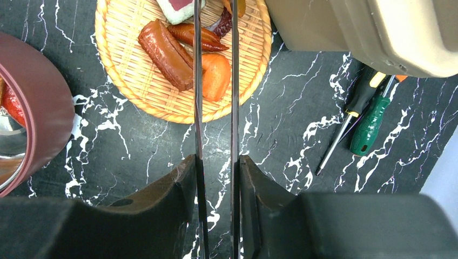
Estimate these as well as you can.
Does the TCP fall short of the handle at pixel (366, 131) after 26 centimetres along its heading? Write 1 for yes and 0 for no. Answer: 0
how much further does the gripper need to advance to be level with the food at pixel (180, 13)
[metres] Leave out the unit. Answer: 0.147
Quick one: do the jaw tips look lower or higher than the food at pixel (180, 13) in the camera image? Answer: lower
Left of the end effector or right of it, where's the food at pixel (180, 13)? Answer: left
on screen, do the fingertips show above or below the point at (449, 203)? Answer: above
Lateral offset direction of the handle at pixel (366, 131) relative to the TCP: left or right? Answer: right
